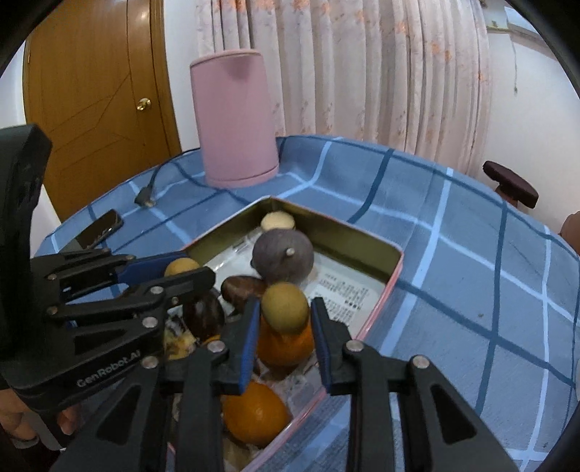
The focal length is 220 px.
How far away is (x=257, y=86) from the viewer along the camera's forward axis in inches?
10.45

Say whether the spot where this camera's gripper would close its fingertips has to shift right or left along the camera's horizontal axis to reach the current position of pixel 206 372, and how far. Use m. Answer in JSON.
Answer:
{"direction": "left", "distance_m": 0.027}

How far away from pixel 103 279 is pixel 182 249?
7.2cm

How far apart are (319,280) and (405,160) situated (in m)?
0.242

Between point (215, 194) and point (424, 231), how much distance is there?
0.998 feet

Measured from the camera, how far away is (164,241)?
0.248 metres

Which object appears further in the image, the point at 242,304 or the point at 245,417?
the point at 242,304

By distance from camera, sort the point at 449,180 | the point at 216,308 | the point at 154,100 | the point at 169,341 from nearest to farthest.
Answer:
the point at 169,341 → the point at 216,308 → the point at 449,180 → the point at 154,100

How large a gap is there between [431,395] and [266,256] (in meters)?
0.141

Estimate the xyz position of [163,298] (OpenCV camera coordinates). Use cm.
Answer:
(-6.2, 2.6, 10.1)

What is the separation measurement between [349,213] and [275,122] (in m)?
0.808

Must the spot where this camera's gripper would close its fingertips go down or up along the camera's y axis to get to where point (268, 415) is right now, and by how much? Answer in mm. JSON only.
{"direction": "down", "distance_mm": 49}

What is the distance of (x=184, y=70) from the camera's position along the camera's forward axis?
66.8 centimetres

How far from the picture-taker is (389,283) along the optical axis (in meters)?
0.132

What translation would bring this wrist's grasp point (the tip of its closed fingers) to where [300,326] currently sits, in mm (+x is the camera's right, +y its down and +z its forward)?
(8, 5, -16)

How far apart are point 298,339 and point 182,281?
0.076m

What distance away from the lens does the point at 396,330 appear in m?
0.151

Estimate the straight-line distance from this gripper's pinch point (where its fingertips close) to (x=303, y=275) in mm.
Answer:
52

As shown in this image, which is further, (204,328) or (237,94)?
(237,94)

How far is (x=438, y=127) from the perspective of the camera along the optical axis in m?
1.140

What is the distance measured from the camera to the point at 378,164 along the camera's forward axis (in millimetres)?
301

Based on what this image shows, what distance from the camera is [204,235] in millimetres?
183

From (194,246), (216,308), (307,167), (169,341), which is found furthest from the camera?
(307,167)

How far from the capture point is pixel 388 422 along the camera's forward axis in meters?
0.041

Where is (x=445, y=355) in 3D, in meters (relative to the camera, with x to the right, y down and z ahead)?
(0.130, 0.085, 0.126)

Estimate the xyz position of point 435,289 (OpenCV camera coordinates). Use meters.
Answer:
(0.145, 0.039, 0.173)
